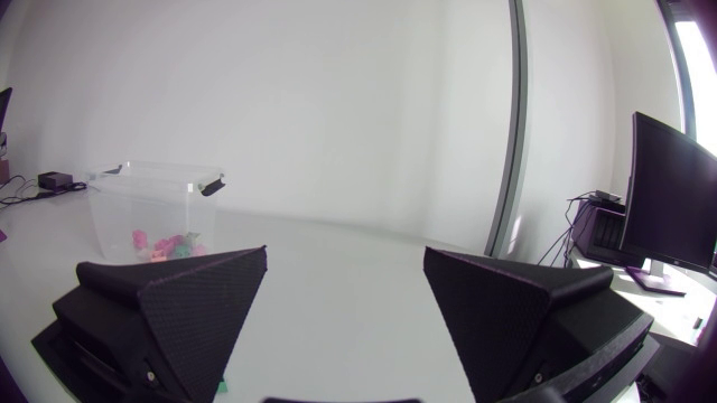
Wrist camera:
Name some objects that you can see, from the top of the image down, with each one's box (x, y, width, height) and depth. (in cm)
clear plastic bin: [87, 161, 137, 103], 31.3 cm
pink toy: [132, 229, 16, 21], 32.5 cm
green object: [171, 245, 21, 14], 34.6 cm

